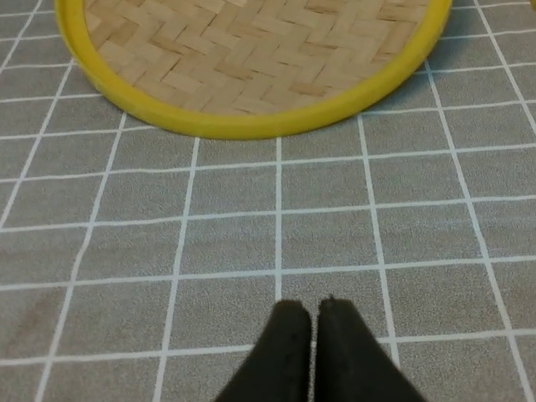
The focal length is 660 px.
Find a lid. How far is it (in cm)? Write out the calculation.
Pixel: (257, 24)
Edges: (60, 27), (444, 27)
Size in the image = 444 - 60 = 384 px
Real size ≈ 24.0 cm
Depth = focal length * real size / size in the image = 660 * 24.0 / 384 = 41.2 cm
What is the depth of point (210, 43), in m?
0.43
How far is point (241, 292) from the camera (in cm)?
29.4
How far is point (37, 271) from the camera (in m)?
0.31
